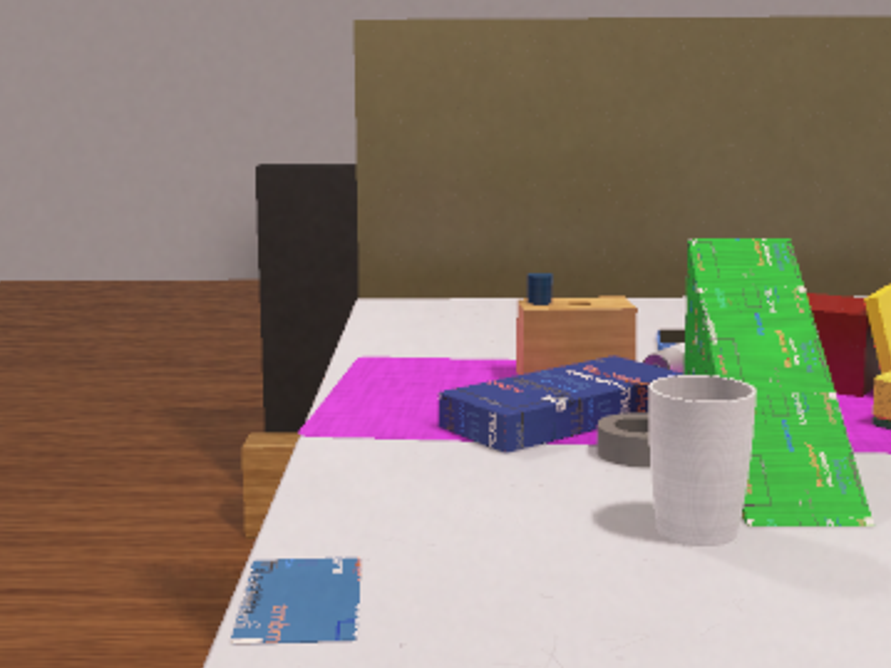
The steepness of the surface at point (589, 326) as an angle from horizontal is 90°.
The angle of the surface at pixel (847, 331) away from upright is 0°.
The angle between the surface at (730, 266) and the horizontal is 37°.
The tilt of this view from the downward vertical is 78°.
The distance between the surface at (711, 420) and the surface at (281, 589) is 22 cm.
